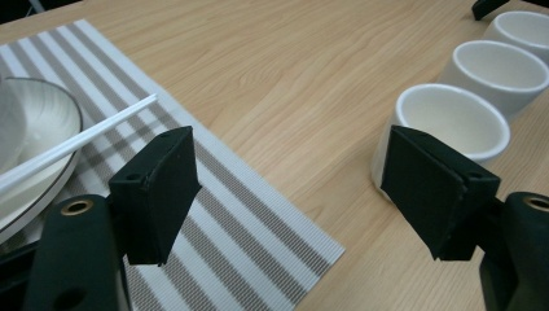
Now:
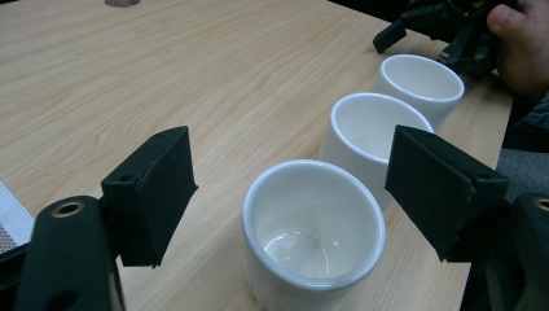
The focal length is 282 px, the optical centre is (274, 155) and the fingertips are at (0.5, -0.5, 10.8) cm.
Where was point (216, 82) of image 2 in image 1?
[326, 42]
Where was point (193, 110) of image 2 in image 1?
[310, 63]
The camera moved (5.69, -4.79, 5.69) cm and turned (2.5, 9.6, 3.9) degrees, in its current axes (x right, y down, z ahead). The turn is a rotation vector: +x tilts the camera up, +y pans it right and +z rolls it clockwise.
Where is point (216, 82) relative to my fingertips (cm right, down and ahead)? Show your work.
Match in image 1: (326, 42)
Lens distortion: small
Corrected for the turn = (326, 42) rotated by (-2.5, -9.6, -3.9) degrees = (271, 56)
Disparity in x = 271 − 216 = 55 px
Pixels from centre = 271 − 274 = -3 px
Depth = (focal length × move right − pixels from centre × move ahead) / disparity = (282 × 5.69 − (-3) × 5.69) / 55 = (1604.58 − (-17.07)) / 55 = 1621.65 / 55 = 29.5 cm
Right of the camera = (x − centre x) × depth / focal length = (216 − 274) × 29.5 / 282 = -6.1 cm
Down from the camera = (y − centre y) × depth / focal length = (82 − 155) × 29.5 / 282 = -7.6 cm
From the fingertips = (right, down, depth) − fingertips = (-6.1, -7.6, 29.5) − (0.5, -0.5, 10.8) = (-6.6, -7.1, 18.7) cm
Is that point where the fingertips would close? no
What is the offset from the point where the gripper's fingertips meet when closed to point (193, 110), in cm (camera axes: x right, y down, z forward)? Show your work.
Match in image 1: (310, 63)
Lens distortion: small
Corrected for the turn = (310, 63) rotated by (-2.5, -9.6, -3.9) degrees = (257, 76)
Disparity in x = 257 − 193 = 64 px
Pixels from centre = 257 − 274 = -17 px
Depth = (focal length × move right − pixels from centre × move ahead) / disparity = (282 × 5.69 − (-17) × 5.69) / 64 = (1604.58 − (-96.73)) / 64 = 1701.31 / 64 = 26.6 cm
Right of the camera = (x − centre x) × depth / focal length = (193 − 274) × 26.6 / 282 = -7.6 cm
Down from the camera = (y − centre y) × depth / focal length = (110 − 155) × 26.6 / 282 = -4.2 cm
From the fingertips = (right, down, depth) − fingertips = (-7.6, -4.2, 26.6) − (0.5, -0.5, 10.8) = (-8.1, -3.7, 15.8) cm
Is that point where the fingertips would close? no
